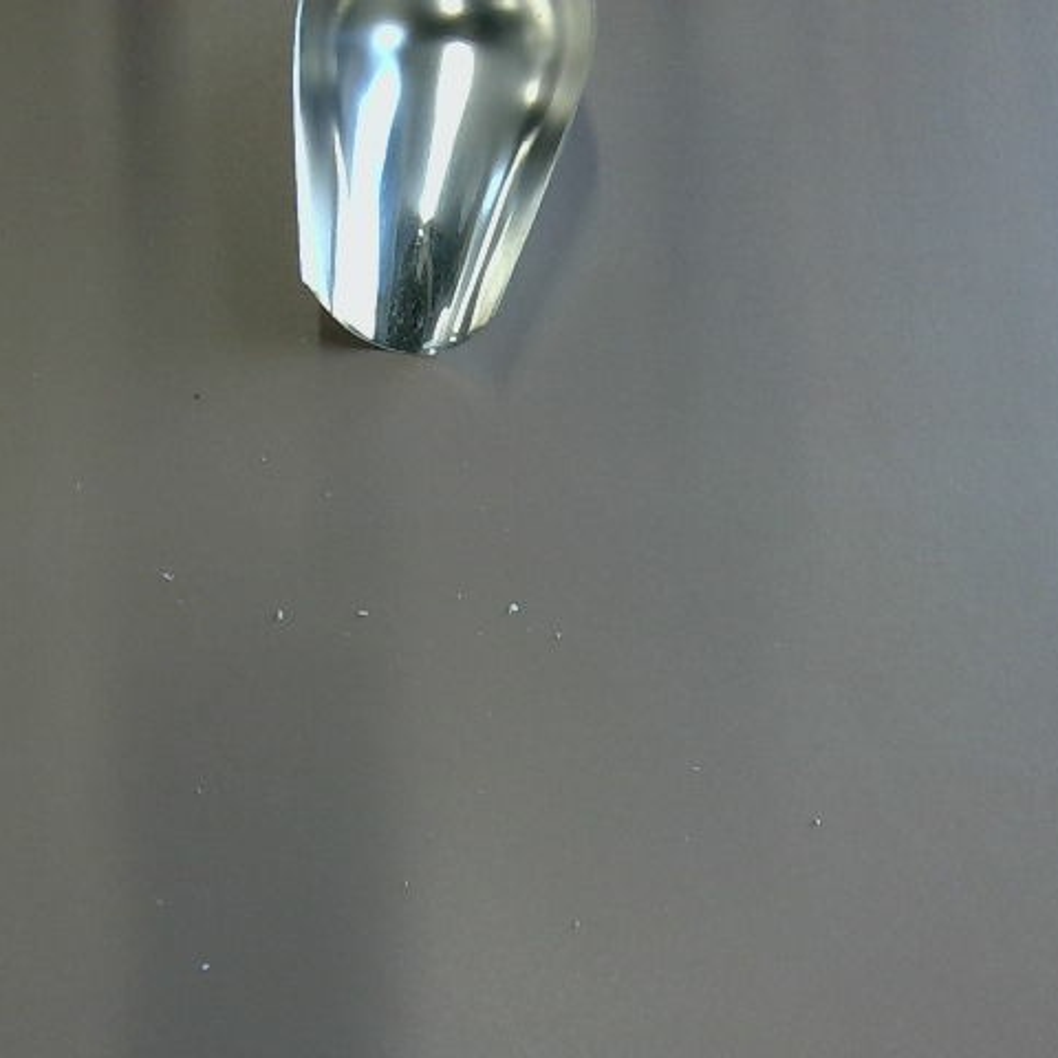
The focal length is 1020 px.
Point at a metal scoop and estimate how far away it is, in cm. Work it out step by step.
Pixel: (426, 153)
Endpoints: (296, 177), (552, 177)
Size in pixels = 552 - 296 = 256 px
Physical size ≈ 8.3 cm
Depth = focal length * physical size / size in pixels = 1020 * 8.3 / 256 = 33.1 cm
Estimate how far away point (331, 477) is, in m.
0.354
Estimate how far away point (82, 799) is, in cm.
35.0
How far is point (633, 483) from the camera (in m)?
0.346
